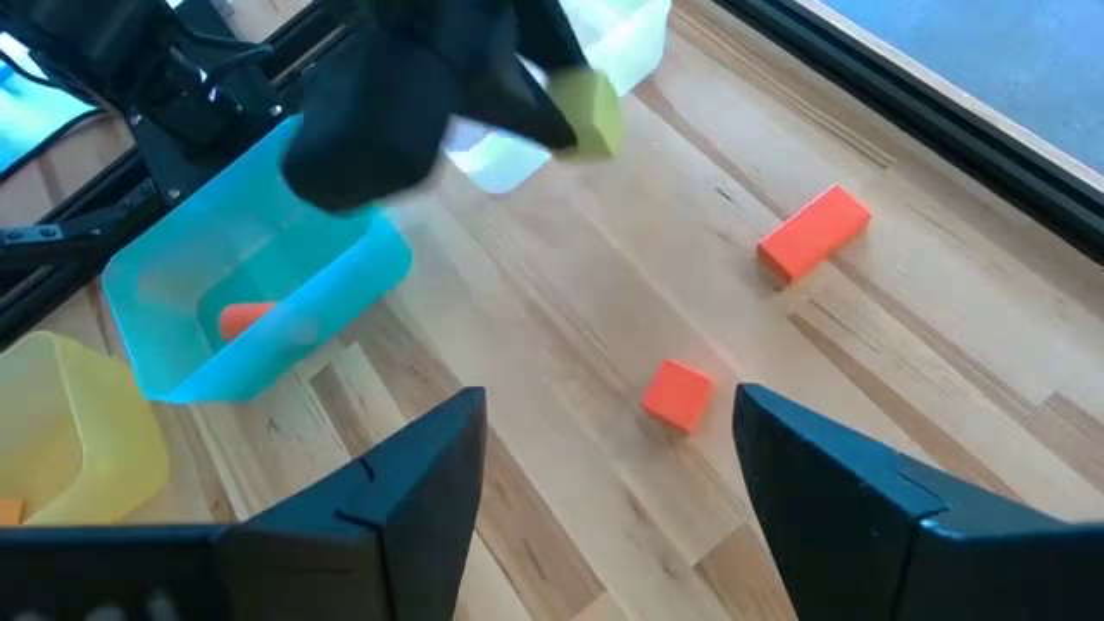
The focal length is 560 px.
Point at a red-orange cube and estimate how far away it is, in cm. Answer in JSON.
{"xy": [677, 397], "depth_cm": 30.5}
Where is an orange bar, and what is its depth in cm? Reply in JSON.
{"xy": [830, 221], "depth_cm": 33.1}
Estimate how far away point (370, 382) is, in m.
0.386
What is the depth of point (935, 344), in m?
0.310
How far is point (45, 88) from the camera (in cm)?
58.0
